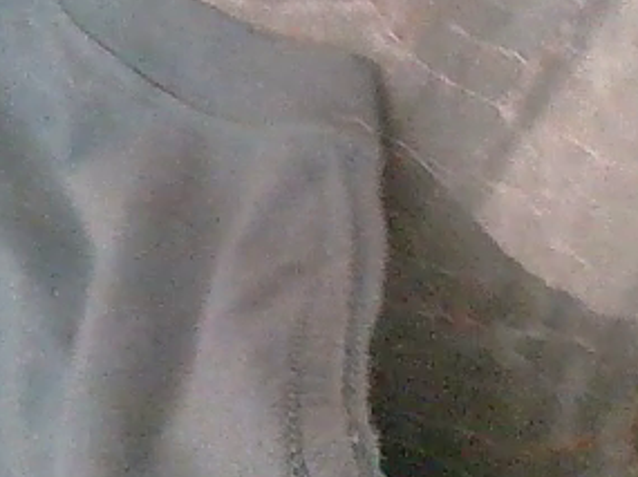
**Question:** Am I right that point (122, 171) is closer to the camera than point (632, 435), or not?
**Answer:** no

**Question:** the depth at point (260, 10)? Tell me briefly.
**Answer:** Roughly 228 mm.

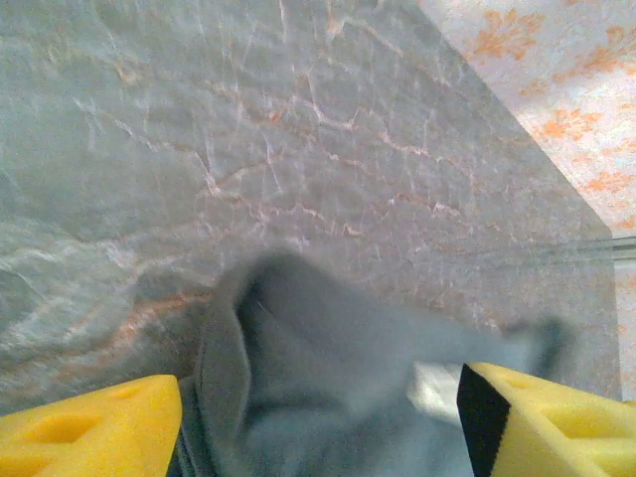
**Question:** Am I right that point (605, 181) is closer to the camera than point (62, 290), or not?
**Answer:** no

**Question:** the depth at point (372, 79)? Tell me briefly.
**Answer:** Roughly 251 mm.

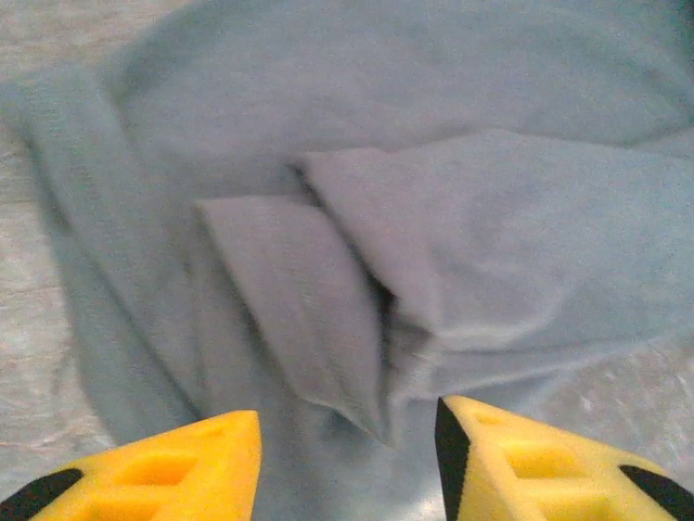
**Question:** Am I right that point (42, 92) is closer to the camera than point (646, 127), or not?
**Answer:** yes

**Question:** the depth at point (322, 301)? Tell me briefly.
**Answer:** Roughly 167 mm.

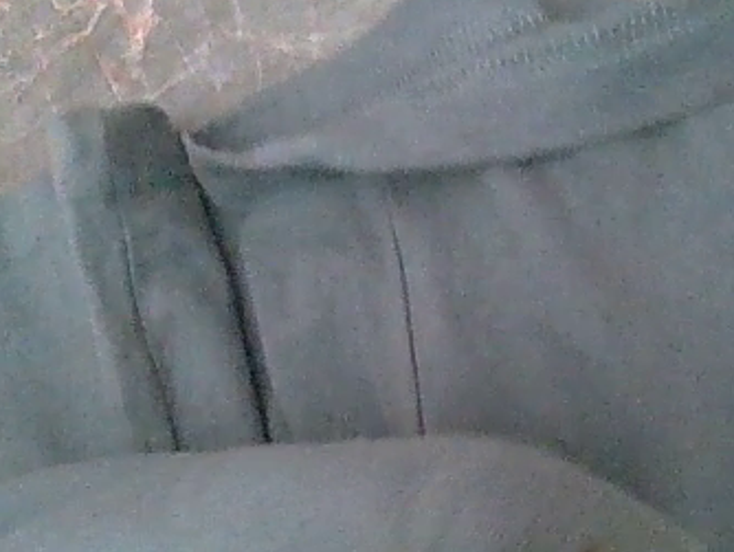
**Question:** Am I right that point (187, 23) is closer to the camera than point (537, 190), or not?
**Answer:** no

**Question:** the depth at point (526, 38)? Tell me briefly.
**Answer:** Roughly 184 mm.

